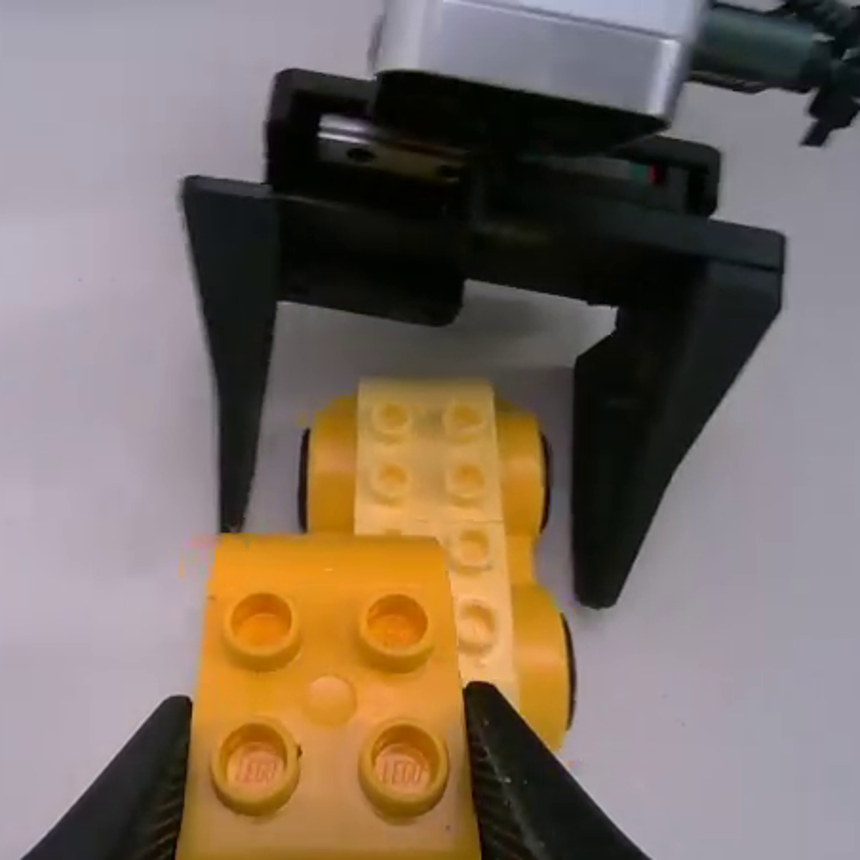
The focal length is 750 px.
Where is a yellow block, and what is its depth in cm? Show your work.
Pixel: (330, 788)
Edge pixels: (193, 723), (463, 723)
Apparent size = 463 - 193 = 270 px
Actual size ≈ 3.1 cm
Depth = focal length × actual size / apparent size = 750 × 3.1 / 270 = 8.6 cm
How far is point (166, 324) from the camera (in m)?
0.24
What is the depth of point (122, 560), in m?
0.20
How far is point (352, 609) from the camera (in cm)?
9.3
